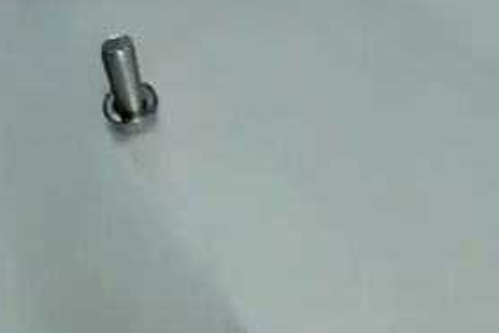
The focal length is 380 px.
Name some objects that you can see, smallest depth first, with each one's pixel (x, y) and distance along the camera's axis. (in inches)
- silver metal bolt: [130, 102]; 8.4 in
- metal washer: [134, 121]; 8.7 in

